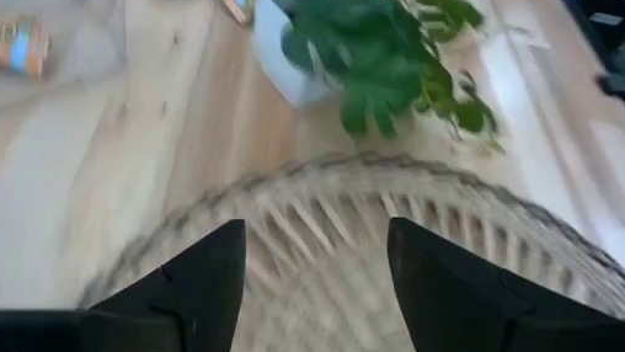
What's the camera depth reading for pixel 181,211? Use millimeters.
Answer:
232 mm
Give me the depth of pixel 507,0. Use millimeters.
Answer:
475 mm
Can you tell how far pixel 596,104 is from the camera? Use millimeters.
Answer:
392 mm
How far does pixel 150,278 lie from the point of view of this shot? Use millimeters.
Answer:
69 mm
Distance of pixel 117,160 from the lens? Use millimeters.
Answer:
241 mm
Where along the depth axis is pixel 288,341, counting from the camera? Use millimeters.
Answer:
197 mm
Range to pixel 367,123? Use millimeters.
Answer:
212 mm
